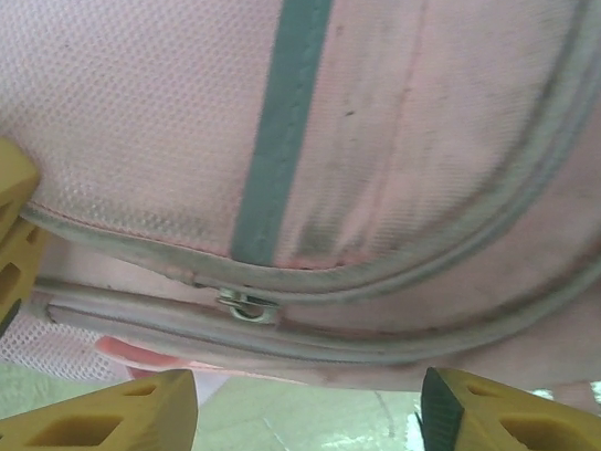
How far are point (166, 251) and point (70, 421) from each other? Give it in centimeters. About 4.1 cm.
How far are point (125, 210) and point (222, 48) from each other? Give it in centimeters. About 4.5 cm.
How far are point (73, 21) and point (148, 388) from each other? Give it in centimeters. About 8.6 cm.
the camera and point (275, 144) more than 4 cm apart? yes
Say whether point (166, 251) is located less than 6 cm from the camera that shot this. no
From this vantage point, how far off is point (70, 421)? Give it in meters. I'd estimate 0.071 m.
